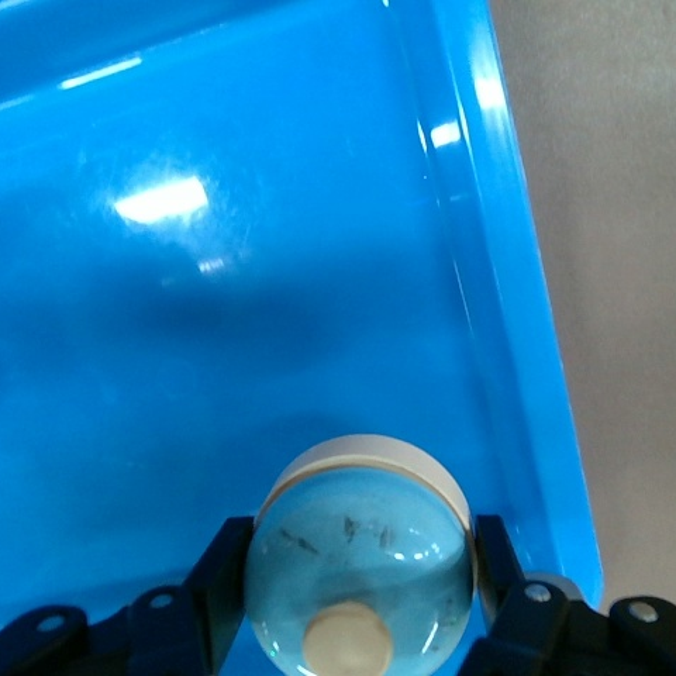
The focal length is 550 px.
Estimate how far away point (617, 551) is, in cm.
22.2
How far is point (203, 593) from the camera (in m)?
0.118
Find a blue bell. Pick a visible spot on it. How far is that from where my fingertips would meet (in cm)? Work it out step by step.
Where the fingertips would meet: pixel (363, 538), depth ≈ 16.4 cm
Blue bell: pixel (361, 556), depth ≈ 12.3 cm
Forward = object depth - fingertip depth = 12.3 - 16.4 = -4.1 cm
Right of the fingertips ≈ 0.2 cm
Down from the fingertips ≈ -1.1 cm
Distance = sqrt(forward^2 + right^2 + down^2) = sqrt((-4.1)^2 + 0.2^2 + (-1.1)^2) = 4.2 cm
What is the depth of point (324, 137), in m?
0.180
